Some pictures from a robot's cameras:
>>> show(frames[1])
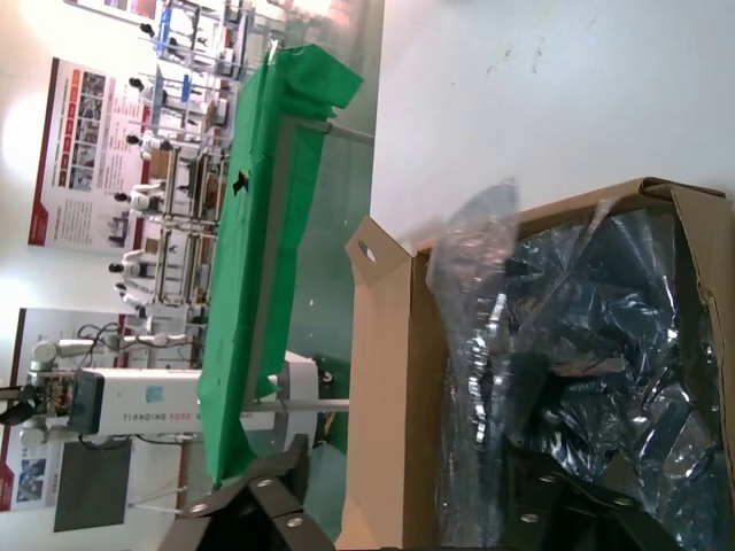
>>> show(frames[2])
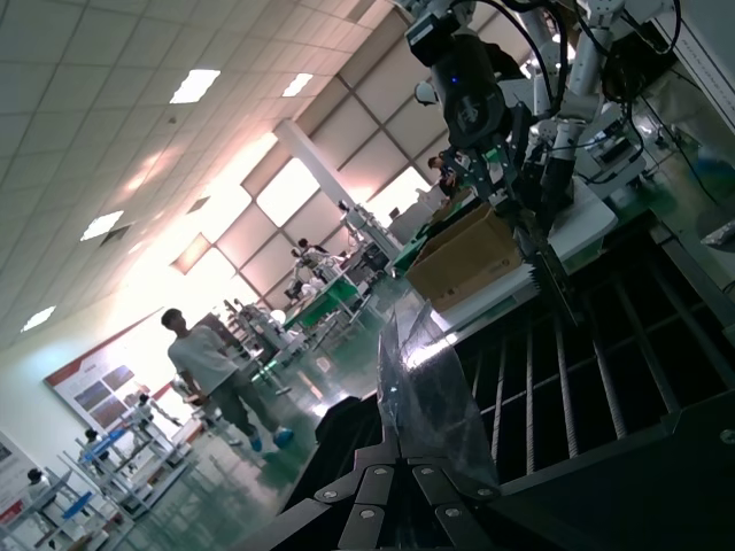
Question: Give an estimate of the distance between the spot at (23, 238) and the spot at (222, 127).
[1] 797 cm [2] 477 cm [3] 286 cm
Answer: 3

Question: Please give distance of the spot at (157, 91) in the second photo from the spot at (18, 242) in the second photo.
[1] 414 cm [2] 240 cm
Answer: 2

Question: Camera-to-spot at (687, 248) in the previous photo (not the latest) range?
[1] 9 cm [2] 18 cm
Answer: 2

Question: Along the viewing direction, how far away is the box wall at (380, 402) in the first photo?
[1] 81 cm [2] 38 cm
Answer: 2

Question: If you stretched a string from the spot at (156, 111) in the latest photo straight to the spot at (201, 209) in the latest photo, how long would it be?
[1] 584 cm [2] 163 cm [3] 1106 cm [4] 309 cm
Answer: 4

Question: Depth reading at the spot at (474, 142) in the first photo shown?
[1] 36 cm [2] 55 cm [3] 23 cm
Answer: 1

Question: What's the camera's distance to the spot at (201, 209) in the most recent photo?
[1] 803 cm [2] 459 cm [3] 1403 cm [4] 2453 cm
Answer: 1

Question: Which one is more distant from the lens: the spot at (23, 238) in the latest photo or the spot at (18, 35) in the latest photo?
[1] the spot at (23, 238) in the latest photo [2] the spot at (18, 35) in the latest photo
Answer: 1

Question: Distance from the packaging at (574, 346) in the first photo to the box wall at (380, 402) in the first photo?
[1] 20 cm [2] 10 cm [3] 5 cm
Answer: 1

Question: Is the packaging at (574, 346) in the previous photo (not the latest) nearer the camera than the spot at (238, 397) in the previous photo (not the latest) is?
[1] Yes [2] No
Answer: 1

